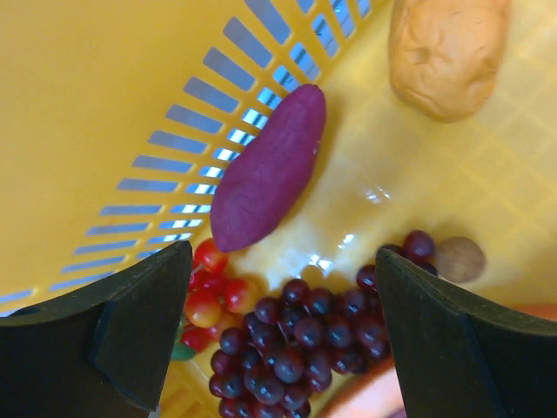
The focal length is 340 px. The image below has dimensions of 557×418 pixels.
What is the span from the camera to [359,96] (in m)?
0.22

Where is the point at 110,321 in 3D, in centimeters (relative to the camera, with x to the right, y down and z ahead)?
(-4.3, 2.7, 8.2)

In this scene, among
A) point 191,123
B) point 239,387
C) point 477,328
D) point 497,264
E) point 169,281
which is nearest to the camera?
point 477,328

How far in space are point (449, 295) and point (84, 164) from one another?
0.473 ft

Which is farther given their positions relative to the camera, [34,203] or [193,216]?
[193,216]

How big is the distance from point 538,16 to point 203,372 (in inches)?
12.95

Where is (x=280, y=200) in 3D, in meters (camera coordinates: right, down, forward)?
(-0.002, -0.007, 0.203)

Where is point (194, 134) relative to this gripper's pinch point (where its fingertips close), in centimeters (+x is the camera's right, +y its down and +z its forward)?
(-4.6, -5.9, 2.8)

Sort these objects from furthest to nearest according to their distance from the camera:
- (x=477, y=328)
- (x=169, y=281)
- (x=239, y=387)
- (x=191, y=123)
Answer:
(x=239, y=387) → (x=191, y=123) → (x=169, y=281) → (x=477, y=328)

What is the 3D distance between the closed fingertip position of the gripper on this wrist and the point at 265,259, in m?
0.11

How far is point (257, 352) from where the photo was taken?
23.2 centimetres

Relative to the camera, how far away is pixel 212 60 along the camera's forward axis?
149mm

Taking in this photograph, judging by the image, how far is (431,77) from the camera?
0.533 feet

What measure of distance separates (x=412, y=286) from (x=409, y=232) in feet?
0.39

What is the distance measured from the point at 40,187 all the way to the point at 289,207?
0.424 feet

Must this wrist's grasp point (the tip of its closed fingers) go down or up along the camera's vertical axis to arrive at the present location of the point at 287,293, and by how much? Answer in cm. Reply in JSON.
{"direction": "down", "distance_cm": 3.4}

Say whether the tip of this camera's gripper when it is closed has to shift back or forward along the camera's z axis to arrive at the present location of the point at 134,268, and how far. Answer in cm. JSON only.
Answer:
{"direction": "back", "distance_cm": 3.9}

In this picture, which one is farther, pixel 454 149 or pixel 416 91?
pixel 454 149

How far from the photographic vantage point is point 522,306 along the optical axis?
0.20 metres

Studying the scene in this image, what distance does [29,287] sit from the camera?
17.2cm

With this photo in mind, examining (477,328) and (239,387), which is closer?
(477,328)

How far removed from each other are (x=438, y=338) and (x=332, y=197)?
0.15 m

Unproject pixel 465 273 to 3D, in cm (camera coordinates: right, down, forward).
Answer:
(10.3, 3.5, 19.2)

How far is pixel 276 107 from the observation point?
20.6 cm

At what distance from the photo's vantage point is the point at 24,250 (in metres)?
0.15

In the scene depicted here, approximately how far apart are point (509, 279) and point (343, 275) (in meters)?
0.10

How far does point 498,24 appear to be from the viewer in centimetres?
15.1
